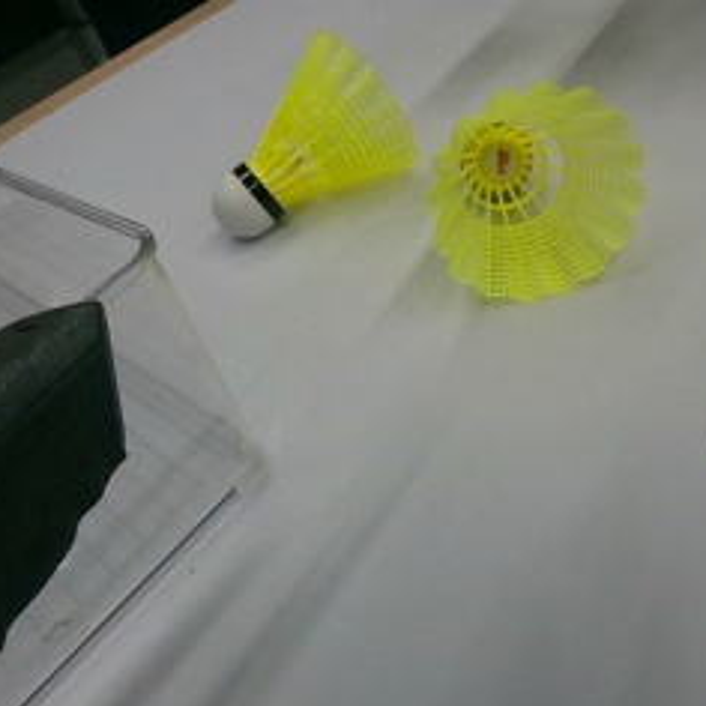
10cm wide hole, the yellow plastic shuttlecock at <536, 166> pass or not yes
